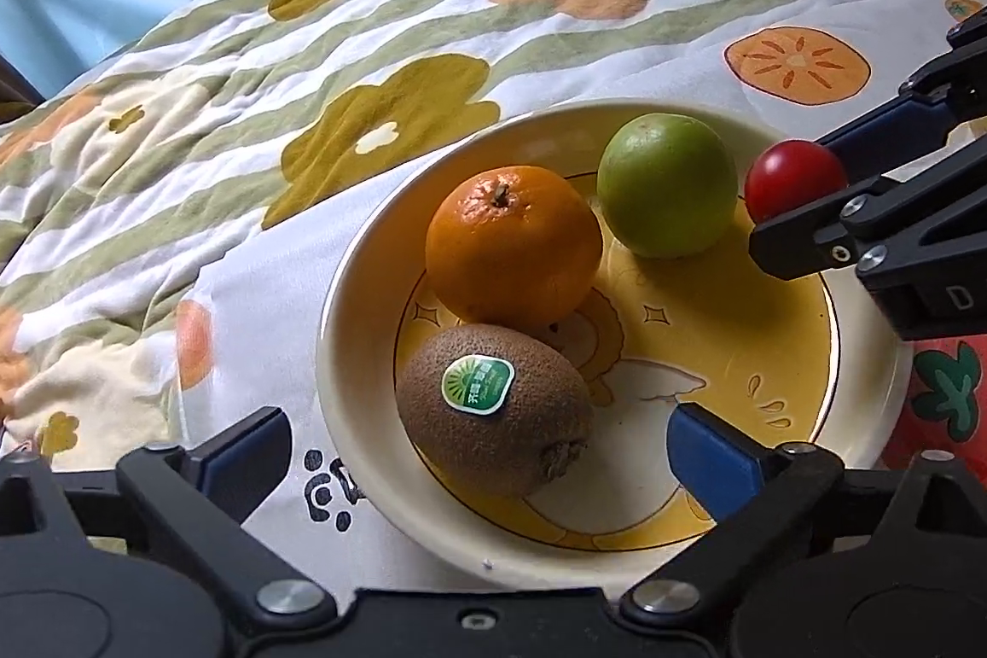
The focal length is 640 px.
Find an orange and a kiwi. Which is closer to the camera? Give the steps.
Orange: at (513, 243), depth ≈ 20.1 cm
Kiwi: at (494, 408), depth ≈ 17.2 cm
Depths: 17.2 < 20.1
Closer to the camera: kiwi
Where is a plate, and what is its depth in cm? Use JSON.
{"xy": [353, 327], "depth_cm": 22.5}
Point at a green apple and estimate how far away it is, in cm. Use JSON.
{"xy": [666, 183], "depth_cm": 21.1}
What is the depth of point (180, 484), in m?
0.09
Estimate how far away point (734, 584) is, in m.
0.06
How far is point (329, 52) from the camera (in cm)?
83.4
